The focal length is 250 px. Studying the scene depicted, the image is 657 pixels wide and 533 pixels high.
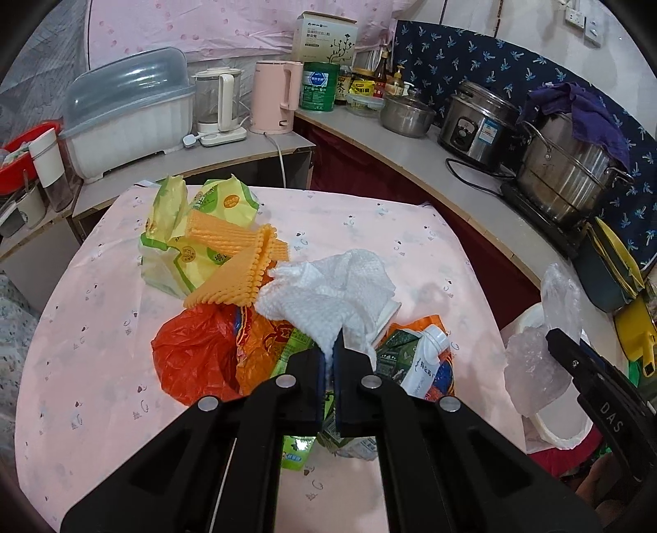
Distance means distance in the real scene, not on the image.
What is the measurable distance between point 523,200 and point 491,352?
449 millimetres

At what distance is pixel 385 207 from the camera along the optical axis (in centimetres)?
44.5

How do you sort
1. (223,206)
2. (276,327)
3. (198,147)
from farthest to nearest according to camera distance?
(198,147) > (223,206) > (276,327)

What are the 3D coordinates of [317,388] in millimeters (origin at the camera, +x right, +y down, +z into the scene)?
(-4, 42, 79)

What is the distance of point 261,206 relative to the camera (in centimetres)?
39.9

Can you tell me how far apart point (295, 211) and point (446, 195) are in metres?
0.312

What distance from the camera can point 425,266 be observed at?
1.168 feet

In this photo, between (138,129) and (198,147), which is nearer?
(138,129)

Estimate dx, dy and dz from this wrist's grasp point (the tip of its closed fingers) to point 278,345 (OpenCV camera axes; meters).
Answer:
(-0.041, 0.031, 0.066)

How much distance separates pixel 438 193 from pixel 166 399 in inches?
22.04

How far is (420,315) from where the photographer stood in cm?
29.8

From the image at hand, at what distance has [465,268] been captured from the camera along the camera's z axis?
36.7 centimetres

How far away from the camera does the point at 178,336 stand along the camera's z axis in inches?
6.72

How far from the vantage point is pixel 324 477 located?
163 mm

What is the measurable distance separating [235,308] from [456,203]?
0.454 metres

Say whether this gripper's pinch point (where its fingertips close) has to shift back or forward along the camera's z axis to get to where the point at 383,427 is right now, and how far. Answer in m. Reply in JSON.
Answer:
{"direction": "back", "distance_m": 0.072}

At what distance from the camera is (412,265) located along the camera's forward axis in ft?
1.166

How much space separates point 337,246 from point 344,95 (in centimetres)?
83.5

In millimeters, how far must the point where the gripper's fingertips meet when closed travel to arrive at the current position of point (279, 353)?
84

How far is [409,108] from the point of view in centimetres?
65.0

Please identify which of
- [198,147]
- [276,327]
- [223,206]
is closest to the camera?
[276,327]

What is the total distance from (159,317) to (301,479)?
0.744ft

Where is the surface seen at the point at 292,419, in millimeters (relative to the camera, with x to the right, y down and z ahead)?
(-11, 46, 65)

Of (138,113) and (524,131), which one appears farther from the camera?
(524,131)

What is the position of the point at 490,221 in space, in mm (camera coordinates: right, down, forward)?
(332, -92, 442)

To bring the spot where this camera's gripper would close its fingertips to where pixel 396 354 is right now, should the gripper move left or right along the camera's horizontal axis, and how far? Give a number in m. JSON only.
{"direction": "right", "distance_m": 0.059}

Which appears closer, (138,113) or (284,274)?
(284,274)
